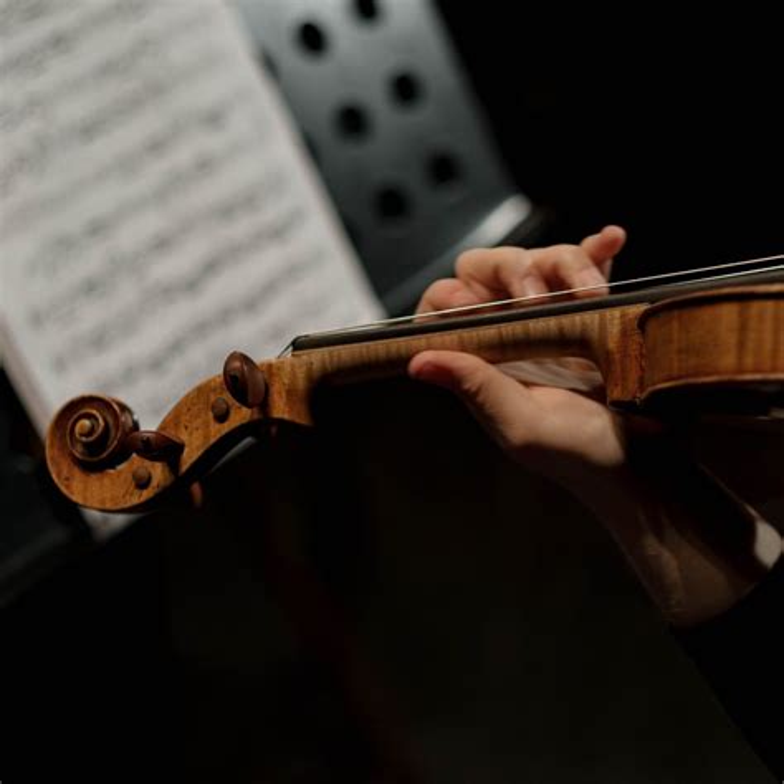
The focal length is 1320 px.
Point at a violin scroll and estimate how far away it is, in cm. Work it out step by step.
Location: (157, 454)
Endpoints: (52, 477), (267, 396)
Span in pixels = sqrt((267 - 52)^2 + (477 - 396)^2) = 230 px
Physical span: about 10.3 cm
Depth = focal length * physical span / span in pixels = 1320 * 10.3 / 230 = 59.1 cm
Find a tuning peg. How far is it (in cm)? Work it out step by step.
Location: (154, 445)
Endpoints: (126, 440), (181, 452)
Span in pixels = sqrt((181 - 126)^2 + (452 - 440)^2) = 56 px
Physical span: about 2.4 cm
Depth = focal length * physical span / span in pixels = 1320 * 2.4 / 56 = 56.6 cm
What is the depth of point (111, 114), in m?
0.728
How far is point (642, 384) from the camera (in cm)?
53.5
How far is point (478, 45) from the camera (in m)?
0.853
